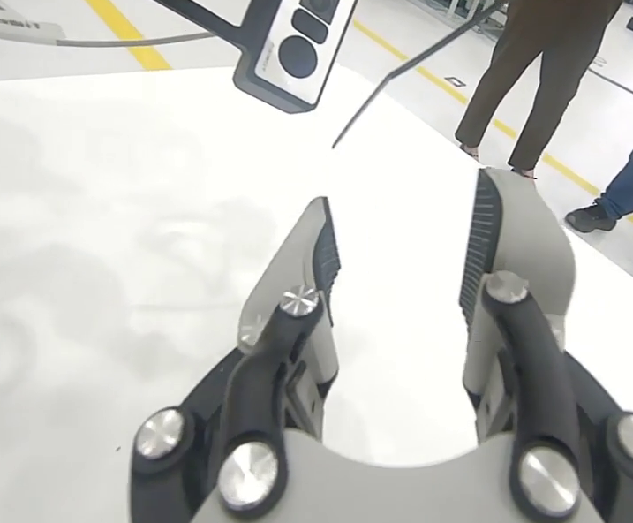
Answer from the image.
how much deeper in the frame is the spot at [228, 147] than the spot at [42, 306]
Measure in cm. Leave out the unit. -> 11.4
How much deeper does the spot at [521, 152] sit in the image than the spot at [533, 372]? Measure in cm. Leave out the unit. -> 148.3
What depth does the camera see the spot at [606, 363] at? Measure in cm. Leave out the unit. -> 28.2
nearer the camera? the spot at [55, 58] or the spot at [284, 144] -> spot at [284, 144]
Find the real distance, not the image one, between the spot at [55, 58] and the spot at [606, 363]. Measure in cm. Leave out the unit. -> 188.6
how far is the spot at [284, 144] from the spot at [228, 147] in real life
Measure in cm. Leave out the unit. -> 5.3
